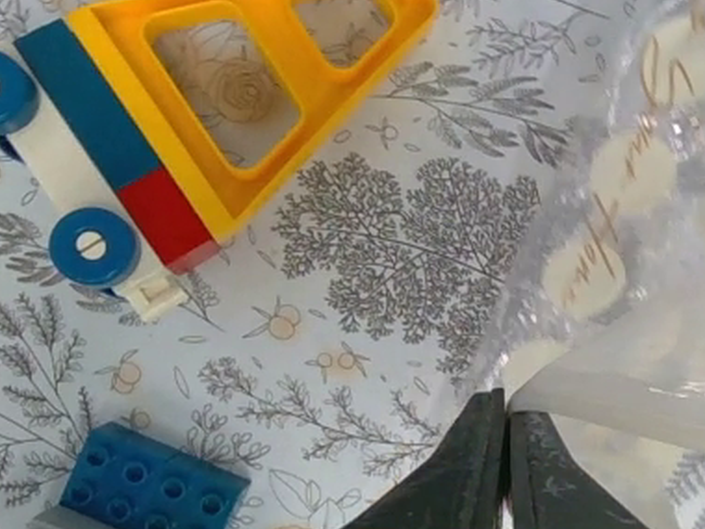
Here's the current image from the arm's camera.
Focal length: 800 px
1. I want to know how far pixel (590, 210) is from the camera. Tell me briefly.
The estimated depth of pixel (590, 210) from the camera is 32.8 centimeters.
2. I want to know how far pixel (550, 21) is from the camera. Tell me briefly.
The estimated depth of pixel (550, 21) from the camera is 33.4 centimeters.
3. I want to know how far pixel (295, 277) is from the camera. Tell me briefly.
The estimated depth of pixel (295, 277) from the camera is 34.7 centimeters.
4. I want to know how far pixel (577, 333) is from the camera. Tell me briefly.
The estimated depth of pixel (577, 333) from the camera is 32.5 centimeters.
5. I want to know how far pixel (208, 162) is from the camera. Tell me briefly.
The estimated depth of pixel (208, 162) from the camera is 31.5 centimeters.
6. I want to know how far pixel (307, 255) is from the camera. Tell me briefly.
The estimated depth of pixel (307, 255) from the camera is 34.6 centimeters.
